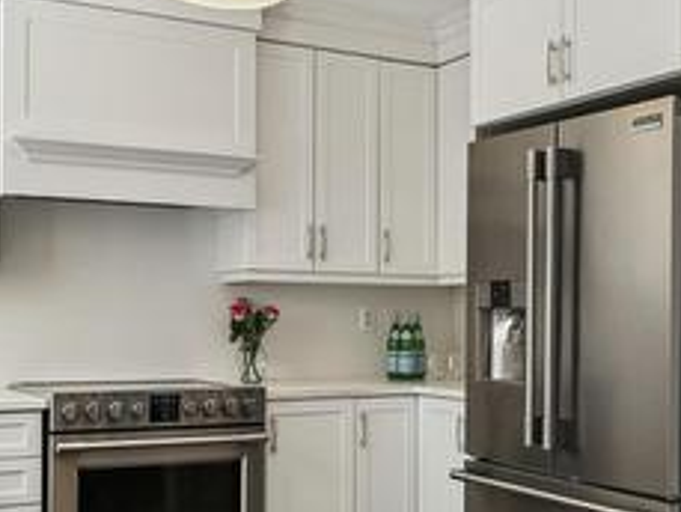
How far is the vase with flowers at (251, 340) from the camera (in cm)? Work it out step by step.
Edges: (264, 303), (242, 382)
Actual size ≈ 32.9 cm
Size in the image = sqrt((264 - 242)^2 + (382 - 303)^2) = 82 px
Focal length ≈ 1030 px
Depth = focal length * actual size / size in the image = 1030 * 32.9 / 82 = 413.3 cm
